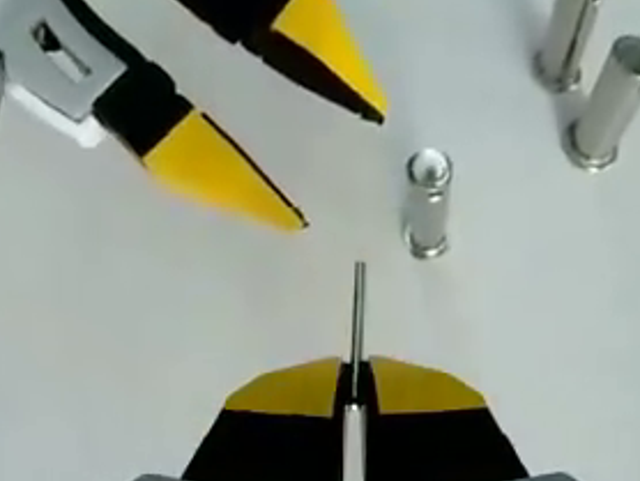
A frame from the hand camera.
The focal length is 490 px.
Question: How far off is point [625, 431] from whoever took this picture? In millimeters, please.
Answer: 153 millimeters

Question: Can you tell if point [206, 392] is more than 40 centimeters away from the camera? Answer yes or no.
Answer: no

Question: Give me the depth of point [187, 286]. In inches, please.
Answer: 8.2 inches

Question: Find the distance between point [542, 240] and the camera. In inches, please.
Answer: 7.3 inches

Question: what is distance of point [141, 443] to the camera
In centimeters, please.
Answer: 18.7 centimeters

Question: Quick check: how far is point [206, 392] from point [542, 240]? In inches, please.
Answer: 5.8 inches

